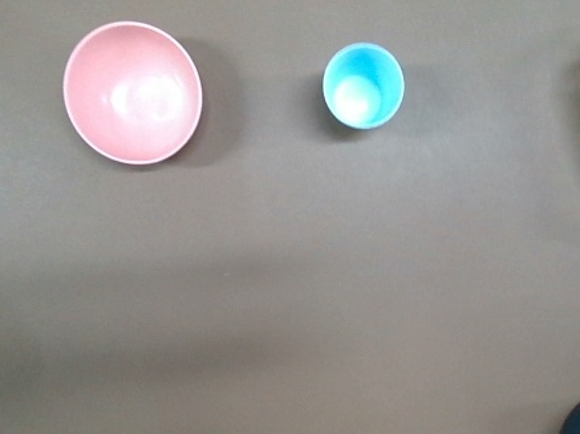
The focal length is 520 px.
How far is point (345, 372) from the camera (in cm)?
61.8
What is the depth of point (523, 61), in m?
0.557
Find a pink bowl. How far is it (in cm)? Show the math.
Location: (133, 93)
Edge pixels: (133, 21), (133, 163)
Size in pixels = 163 - 21 = 142 px
True size ≈ 13.6 cm
Distance = focal length × true size / size in pixels = 520 × 13.6 / 142 = 49.8 cm
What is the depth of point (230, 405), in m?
0.621
